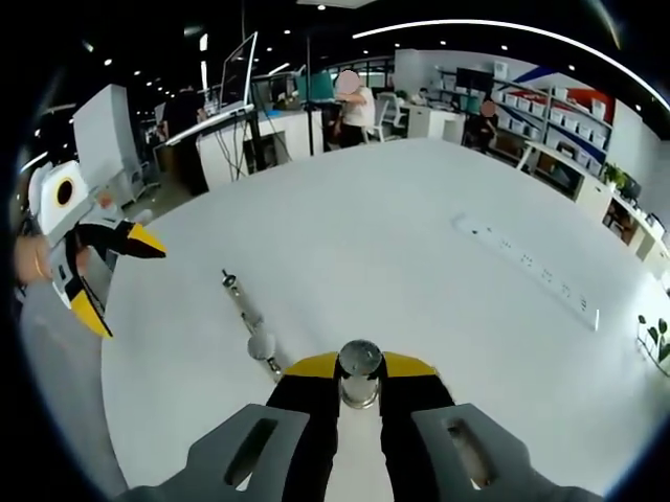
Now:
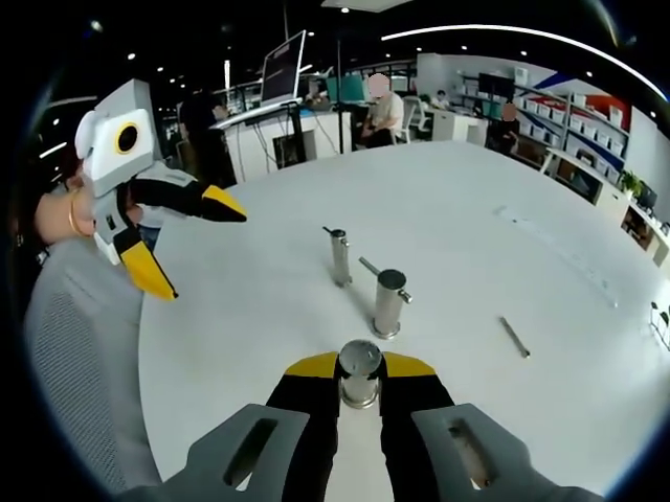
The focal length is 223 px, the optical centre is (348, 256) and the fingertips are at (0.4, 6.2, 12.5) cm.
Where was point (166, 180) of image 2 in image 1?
[102, 223]
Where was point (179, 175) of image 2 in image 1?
[111, 216]
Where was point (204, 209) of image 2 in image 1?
[132, 248]
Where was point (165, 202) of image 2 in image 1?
[103, 243]
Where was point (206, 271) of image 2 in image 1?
[164, 295]
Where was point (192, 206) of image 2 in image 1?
[123, 246]
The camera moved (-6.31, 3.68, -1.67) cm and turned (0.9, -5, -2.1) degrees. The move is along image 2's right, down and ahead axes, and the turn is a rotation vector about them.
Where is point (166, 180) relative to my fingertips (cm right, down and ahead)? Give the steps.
Match in image 1: (102, 223)
Lens distortion: too large to triangulate
Estimated depth ≈ 14.6 cm
Right of the camera ≈ -16.8 cm
Down from the camera ≈ -7.0 cm
From the fingertips = (right, down, depth) − fingertips = (-16.8, -7.0, 14.6) − (0.4, 6.2, 12.5) = (-17.2, -13.2, 2.1) cm
Between the fingers? no
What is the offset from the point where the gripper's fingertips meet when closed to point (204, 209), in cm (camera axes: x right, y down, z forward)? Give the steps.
Match in image 1: (132, 248)
Lens distortion: too large to triangulate
Estimated depth ≈ 16.6 cm
Right of the camera ≈ -12.8 cm
Down from the camera ≈ -4.2 cm
From the fingertips = (right, down, depth) − fingertips = (-12.8, -4.2, 16.6) − (0.4, 6.2, 12.5) = (-13.2, -10.4, 4.1) cm
Between the fingers? no
